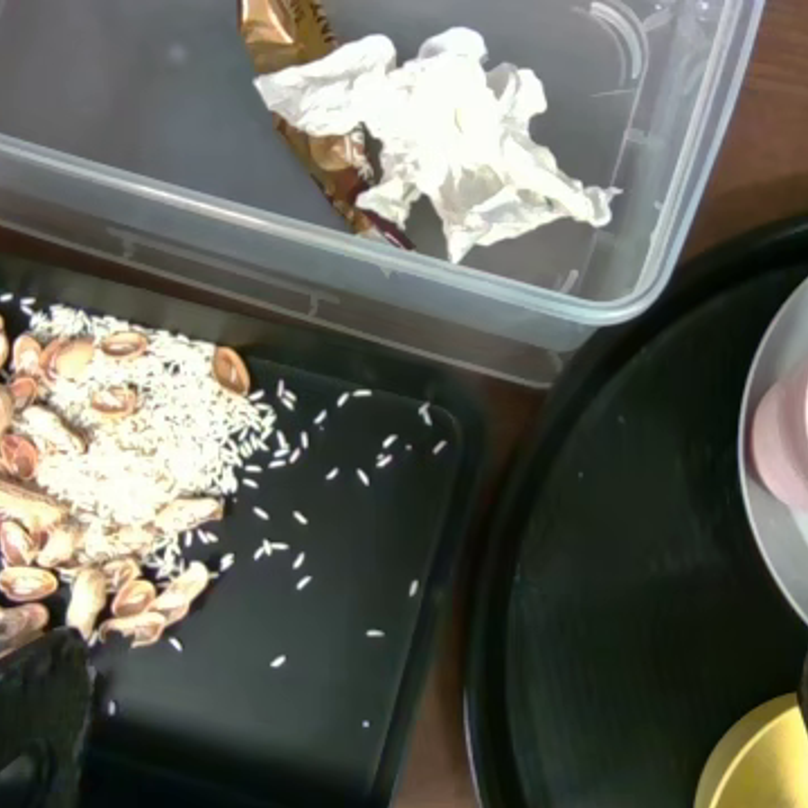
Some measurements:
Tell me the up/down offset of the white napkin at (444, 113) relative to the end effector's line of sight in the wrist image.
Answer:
up by 51 mm
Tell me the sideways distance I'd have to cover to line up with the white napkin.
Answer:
left by 3 mm
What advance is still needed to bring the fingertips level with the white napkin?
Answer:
218 mm
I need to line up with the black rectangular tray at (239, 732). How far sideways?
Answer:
left by 82 mm
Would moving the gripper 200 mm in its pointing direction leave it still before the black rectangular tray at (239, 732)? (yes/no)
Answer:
no
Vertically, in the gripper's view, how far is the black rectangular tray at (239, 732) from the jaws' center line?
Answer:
down by 164 mm
